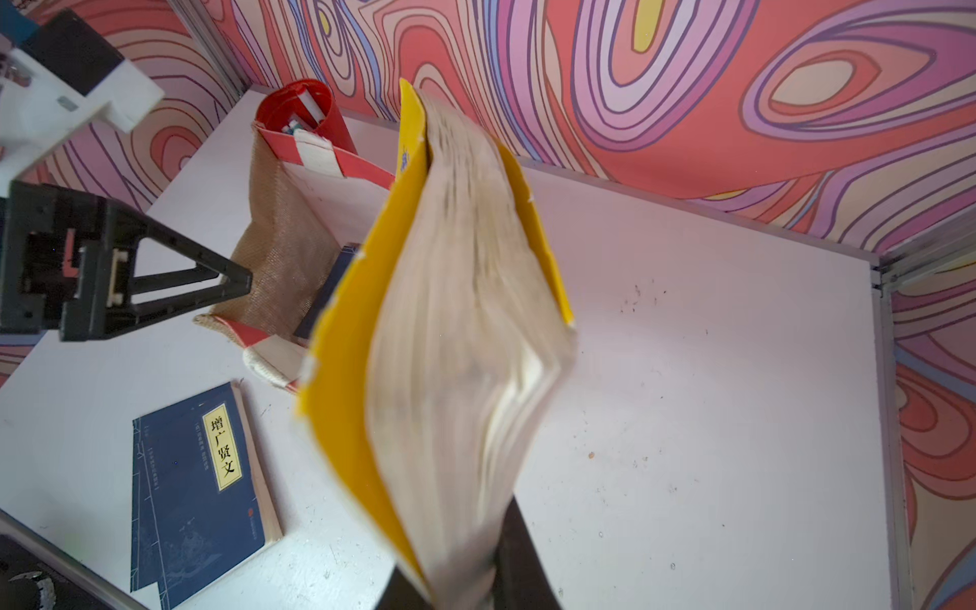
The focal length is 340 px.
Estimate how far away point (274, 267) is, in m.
0.368
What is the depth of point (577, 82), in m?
0.494
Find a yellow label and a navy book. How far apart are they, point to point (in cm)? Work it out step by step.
Yellow label: at (218, 433), depth ≈ 42.6 cm
Navy book: at (205, 519), depth ≈ 39.2 cm
Offset in the image plane ≈ 8.1 cm
Depth offset = 42.6 - 39.2 = 3.4 cm
Distance = √(offset in the image plane² + depth offset²) = √(8.1² + 3.4²) = 8.8 cm
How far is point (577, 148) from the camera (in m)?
0.577
